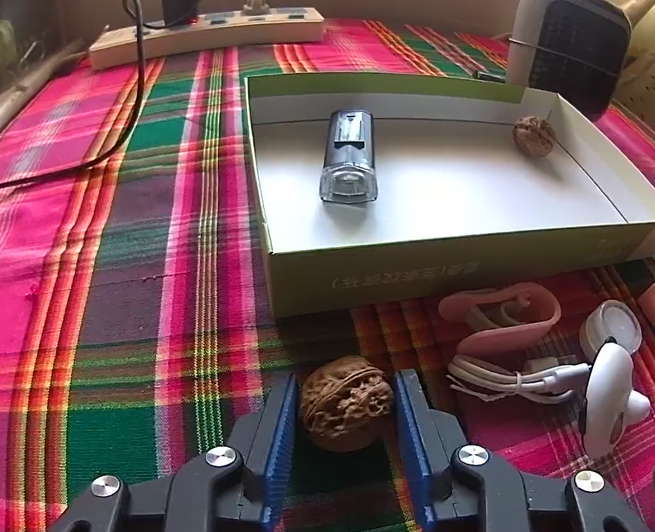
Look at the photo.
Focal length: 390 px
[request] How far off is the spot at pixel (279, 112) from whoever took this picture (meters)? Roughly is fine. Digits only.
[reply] 0.23
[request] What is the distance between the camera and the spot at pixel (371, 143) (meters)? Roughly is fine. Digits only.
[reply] 0.19
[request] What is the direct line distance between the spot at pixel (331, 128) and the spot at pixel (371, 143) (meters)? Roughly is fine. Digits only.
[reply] 0.02
